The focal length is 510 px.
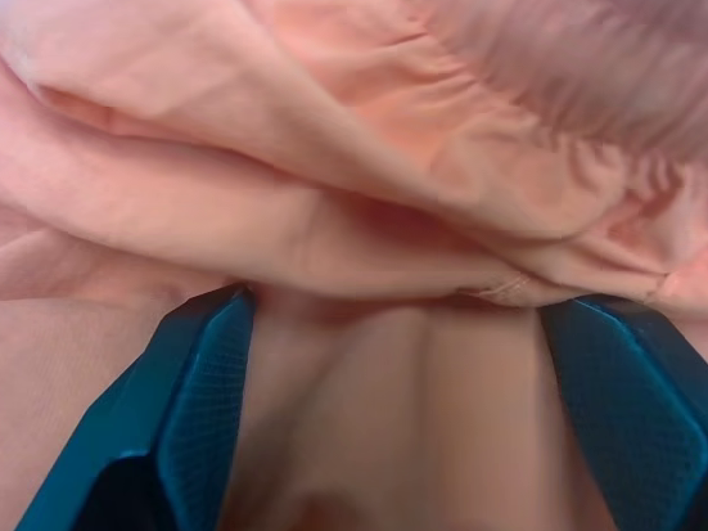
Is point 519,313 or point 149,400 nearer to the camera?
point 149,400

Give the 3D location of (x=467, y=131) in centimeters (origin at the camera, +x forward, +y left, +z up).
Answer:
(7.8, -1.8, 2.1)

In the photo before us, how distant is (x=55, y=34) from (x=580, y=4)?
3.12 inches

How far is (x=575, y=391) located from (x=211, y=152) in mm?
72

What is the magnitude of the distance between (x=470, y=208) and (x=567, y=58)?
26mm

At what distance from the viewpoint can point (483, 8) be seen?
0.245ft

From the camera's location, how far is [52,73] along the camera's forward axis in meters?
0.078

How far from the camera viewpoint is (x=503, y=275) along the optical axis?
85 mm

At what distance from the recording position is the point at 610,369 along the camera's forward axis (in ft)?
0.248

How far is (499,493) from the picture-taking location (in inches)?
3.28

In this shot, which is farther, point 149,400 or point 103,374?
point 103,374

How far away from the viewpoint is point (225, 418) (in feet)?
0.254

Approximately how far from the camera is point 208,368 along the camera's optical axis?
7.2cm

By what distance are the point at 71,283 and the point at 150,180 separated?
1.06 inches

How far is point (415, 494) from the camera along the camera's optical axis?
83 millimetres

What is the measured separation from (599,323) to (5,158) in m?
0.102

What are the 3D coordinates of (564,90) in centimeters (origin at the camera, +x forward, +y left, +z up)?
(7.5, -3.2, 2.6)

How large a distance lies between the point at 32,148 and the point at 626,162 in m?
0.099

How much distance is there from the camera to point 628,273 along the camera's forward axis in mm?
84

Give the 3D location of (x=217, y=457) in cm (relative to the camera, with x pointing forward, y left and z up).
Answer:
(7.4, 2.0, -2.8)

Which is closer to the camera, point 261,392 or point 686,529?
point 686,529
